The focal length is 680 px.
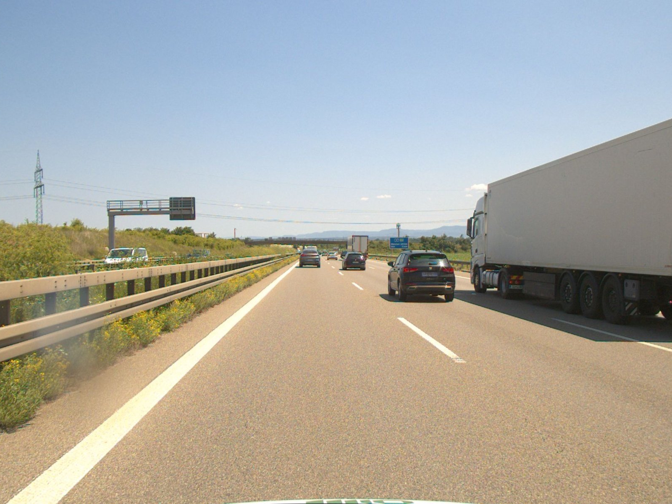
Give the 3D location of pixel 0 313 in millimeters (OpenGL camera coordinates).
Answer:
(-4028, -701, -8082)

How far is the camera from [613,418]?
21.6ft

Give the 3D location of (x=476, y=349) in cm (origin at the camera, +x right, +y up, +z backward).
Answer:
(232, -153, -1122)

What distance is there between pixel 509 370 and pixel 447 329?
4.85 metres

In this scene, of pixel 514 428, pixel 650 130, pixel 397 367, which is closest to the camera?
pixel 514 428

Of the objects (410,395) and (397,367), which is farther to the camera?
(397,367)

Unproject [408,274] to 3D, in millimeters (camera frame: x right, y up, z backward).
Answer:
(2126, -639, -19988)

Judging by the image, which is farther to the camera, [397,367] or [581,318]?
[581,318]

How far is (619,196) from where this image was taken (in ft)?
49.8

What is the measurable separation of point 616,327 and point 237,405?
428 inches

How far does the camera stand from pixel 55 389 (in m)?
6.39

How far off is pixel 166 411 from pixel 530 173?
55.7ft

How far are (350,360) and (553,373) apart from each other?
9.22 feet

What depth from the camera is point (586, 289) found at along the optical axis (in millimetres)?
17222

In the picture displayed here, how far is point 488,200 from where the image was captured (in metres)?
26.3

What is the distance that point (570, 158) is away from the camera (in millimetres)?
18000

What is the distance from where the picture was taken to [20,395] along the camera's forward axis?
19.4 feet

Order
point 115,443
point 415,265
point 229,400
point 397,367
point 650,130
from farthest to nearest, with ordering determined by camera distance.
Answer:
1. point 415,265
2. point 650,130
3. point 397,367
4. point 229,400
5. point 115,443

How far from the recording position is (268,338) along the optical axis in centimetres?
1235

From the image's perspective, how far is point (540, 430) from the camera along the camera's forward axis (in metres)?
6.09

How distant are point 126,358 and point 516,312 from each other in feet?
40.5

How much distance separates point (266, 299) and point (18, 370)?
15691 mm

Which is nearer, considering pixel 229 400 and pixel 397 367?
pixel 229 400
